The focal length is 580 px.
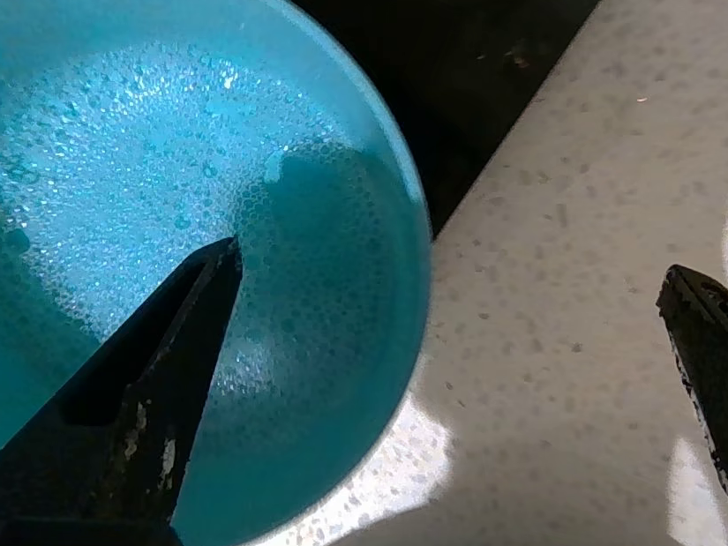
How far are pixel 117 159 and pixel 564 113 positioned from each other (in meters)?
0.118

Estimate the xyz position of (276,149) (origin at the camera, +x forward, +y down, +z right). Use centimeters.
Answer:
(15.0, -3.2, -2.2)

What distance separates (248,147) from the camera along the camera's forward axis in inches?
5.93

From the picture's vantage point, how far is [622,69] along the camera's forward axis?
152 millimetres

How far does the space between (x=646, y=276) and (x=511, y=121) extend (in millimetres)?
58

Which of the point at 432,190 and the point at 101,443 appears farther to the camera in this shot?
the point at 432,190

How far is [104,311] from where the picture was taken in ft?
0.517

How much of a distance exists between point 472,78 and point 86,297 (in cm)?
11.8

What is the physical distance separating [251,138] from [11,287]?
0.241 ft

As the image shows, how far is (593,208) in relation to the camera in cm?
15.8

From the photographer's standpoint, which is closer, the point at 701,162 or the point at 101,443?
the point at 101,443

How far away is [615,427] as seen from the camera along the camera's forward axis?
0.163 metres

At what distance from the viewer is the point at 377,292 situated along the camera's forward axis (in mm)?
150

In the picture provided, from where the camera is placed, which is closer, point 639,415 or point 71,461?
point 71,461

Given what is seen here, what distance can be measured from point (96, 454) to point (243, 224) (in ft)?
0.295

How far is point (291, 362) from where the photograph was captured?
0.508ft

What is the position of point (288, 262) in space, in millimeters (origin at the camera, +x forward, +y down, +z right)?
(155, -3, -20)

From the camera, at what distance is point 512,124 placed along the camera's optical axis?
0.518ft

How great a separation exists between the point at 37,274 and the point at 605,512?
0.173m

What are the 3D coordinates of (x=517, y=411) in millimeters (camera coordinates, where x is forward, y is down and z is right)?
(165, 41, 45)

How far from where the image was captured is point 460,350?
0.529 feet
